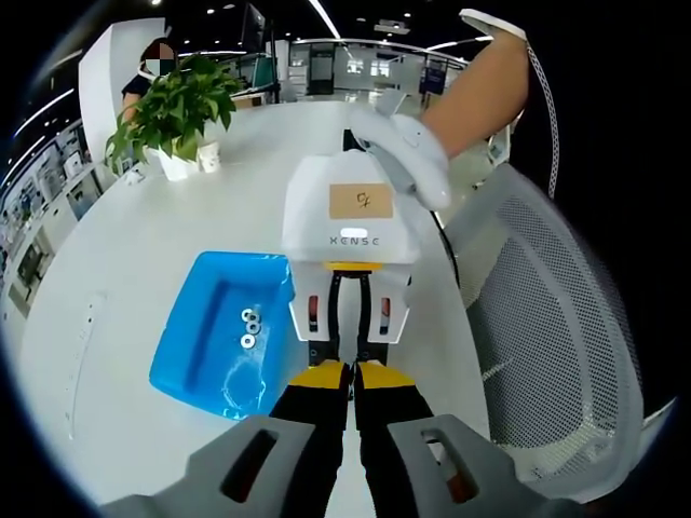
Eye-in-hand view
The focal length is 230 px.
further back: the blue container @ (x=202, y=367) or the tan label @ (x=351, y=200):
blue container
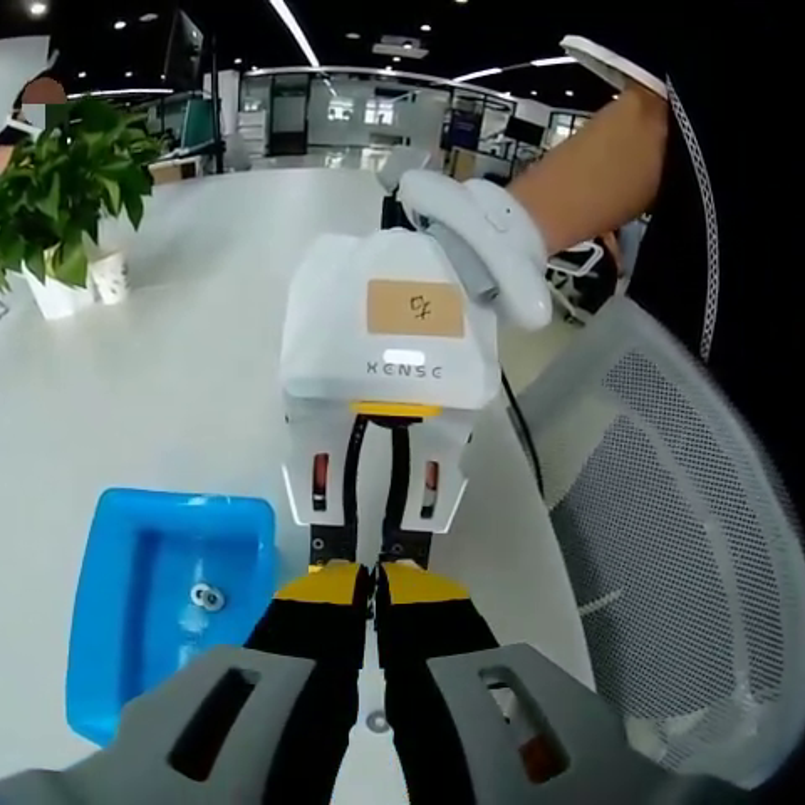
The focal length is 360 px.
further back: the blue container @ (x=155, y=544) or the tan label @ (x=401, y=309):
blue container
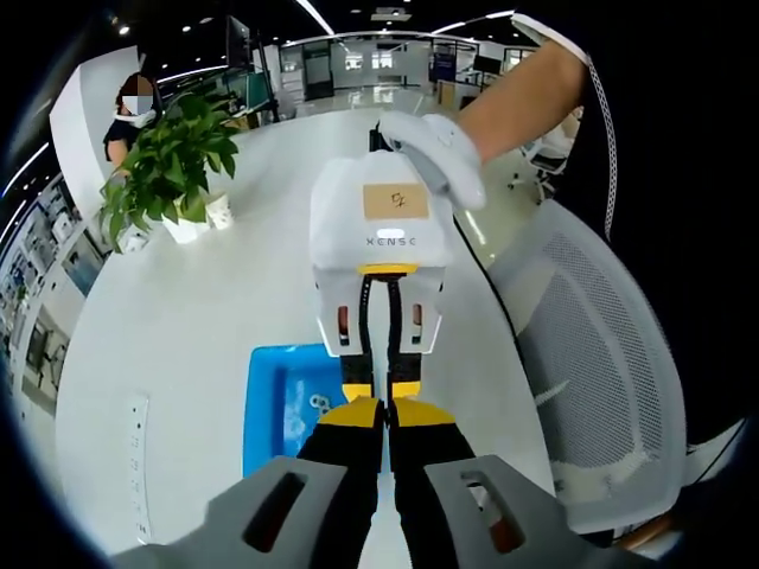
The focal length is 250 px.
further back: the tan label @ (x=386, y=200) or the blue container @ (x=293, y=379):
blue container
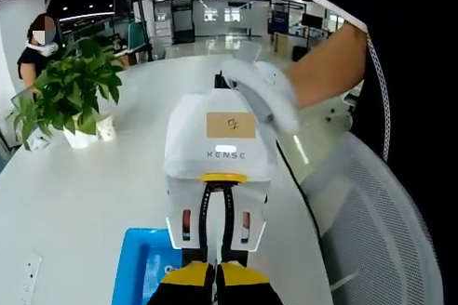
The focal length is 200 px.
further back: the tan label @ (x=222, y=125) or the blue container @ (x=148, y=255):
blue container
